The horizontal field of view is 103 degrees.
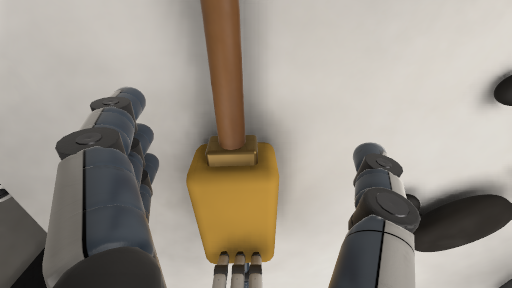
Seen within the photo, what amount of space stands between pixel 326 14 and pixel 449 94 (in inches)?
7.71

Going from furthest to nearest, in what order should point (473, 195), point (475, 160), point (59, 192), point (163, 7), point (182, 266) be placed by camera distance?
point (182, 266) > point (473, 195) > point (475, 160) > point (163, 7) > point (59, 192)

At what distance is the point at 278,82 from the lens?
9.71 inches

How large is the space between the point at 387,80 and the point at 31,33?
15.55 inches

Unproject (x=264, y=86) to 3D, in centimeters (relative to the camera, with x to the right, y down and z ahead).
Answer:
(1.0, -7.0, 24.9)

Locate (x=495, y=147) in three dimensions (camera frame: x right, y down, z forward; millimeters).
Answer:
(364, 5, 312)

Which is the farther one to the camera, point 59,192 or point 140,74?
point 140,74

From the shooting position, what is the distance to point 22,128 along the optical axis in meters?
0.27

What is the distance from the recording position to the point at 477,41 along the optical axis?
0.23m

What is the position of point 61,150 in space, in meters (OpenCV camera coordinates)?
(-0.059, 0.002, 0.062)

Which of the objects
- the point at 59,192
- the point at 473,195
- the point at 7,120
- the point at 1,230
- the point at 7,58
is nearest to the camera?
the point at 59,192

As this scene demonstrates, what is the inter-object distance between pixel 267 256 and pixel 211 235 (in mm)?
98

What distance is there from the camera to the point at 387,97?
26.2 centimetres

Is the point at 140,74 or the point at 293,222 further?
the point at 293,222

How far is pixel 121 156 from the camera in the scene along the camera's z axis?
67 mm

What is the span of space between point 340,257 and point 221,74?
0.17m

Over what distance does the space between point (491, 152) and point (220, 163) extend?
0.41m

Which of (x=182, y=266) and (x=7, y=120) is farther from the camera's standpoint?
(x=182, y=266)

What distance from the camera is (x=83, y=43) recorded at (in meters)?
0.22

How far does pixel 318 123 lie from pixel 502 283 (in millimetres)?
803

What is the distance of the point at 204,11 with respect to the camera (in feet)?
0.54

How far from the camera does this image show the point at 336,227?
0.41 metres

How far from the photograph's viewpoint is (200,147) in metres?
0.27
